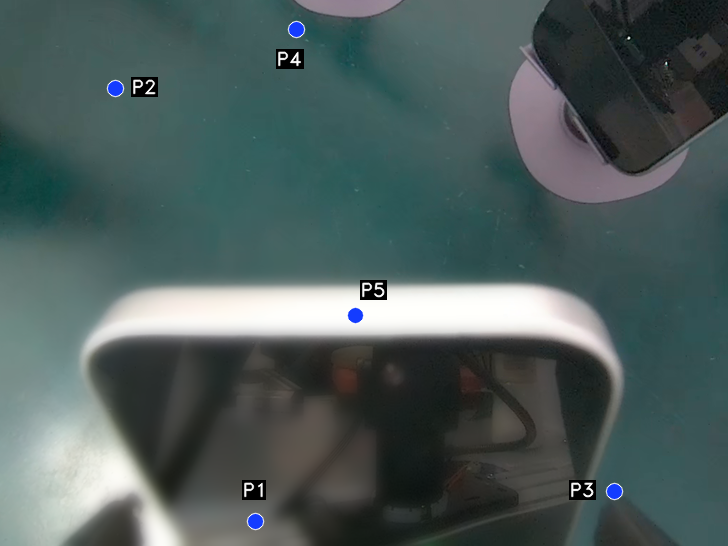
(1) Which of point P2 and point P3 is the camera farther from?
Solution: point P2
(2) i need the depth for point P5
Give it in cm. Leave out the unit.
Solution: 5.7
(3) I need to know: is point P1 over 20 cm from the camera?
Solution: No
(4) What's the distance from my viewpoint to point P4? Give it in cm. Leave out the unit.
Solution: 26.1
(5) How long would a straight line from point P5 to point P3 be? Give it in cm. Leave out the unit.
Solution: 20.3
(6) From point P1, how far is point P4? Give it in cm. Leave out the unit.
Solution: 24.1
